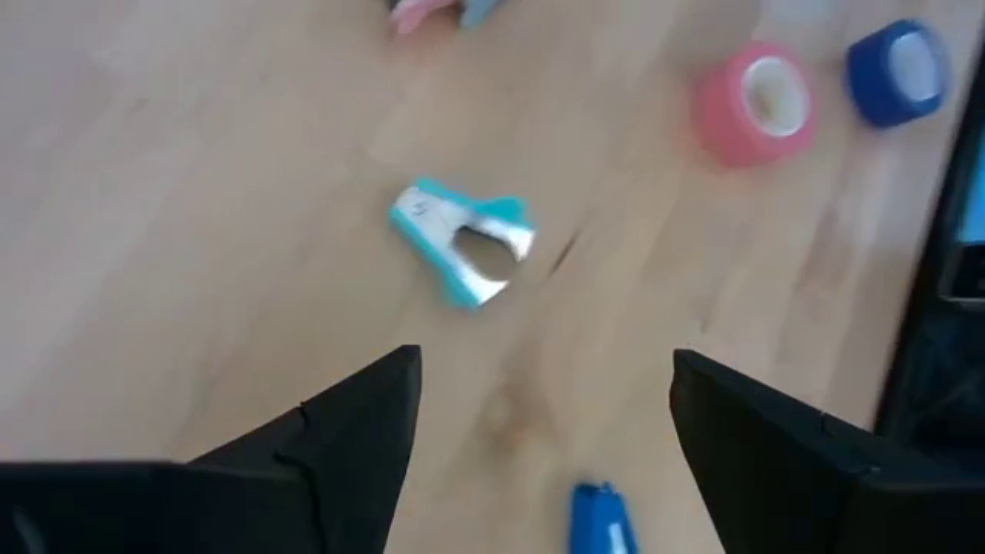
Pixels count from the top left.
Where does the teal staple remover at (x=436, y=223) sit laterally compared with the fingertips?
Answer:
3.4 cm left
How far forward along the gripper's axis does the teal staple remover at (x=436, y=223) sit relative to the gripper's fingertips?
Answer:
about 9.5 cm
